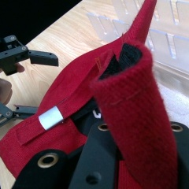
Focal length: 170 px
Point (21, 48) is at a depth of 9.4 in.
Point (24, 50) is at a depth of 9.3 in.
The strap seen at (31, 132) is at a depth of 5.7 in.
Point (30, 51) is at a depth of 9.3 in.
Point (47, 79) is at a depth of 14.9 in.
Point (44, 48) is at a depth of 18.2 in.
